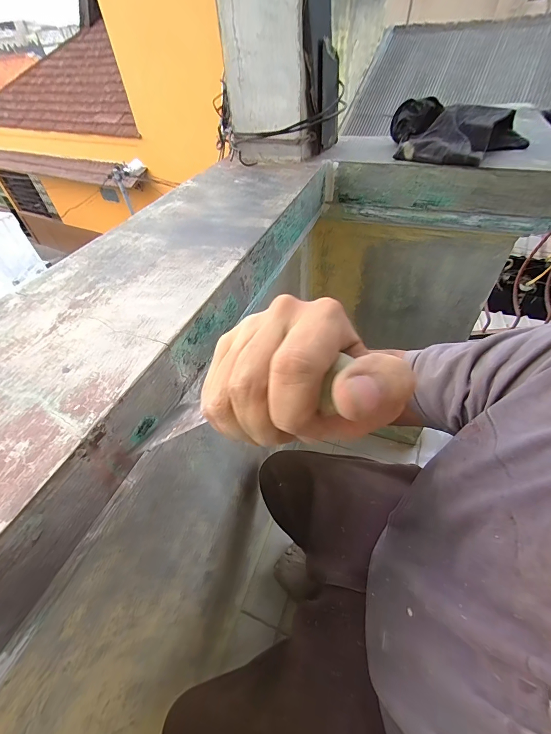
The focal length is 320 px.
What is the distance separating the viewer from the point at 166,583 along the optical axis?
448 millimetres

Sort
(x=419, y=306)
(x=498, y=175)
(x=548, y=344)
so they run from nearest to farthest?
(x=548, y=344) → (x=498, y=175) → (x=419, y=306)

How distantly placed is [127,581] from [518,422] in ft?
1.394

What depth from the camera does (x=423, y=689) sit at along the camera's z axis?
0.759 ft

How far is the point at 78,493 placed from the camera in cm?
21.6

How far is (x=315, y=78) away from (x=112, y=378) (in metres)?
0.614

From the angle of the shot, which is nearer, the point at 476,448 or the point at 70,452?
the point at 70,452

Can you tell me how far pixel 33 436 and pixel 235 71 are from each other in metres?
0.660

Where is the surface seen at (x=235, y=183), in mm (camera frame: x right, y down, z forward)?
(-70, -326, 562)

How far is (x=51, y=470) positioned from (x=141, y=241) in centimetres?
32.4

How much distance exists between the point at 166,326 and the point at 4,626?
0.745ft

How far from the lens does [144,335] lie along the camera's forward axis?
284mm

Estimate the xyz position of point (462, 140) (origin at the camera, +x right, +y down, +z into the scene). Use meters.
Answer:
(0.336, -0.407, 0.567)

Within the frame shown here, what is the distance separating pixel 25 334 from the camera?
298 millimetres

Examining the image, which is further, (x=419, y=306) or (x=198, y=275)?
(x=419, y=306)

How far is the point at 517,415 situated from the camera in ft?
0.792

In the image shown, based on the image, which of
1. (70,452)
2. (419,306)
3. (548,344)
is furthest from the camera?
(419,306)

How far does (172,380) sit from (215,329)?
0.079 m

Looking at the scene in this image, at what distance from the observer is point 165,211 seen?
48.9 centimetres

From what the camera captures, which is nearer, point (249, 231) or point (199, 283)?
point (199, 283)

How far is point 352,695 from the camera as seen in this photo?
369 millimetres

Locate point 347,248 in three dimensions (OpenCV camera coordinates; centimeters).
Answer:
(17.5, -28.9, 76.8)

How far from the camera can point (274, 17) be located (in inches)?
19.41
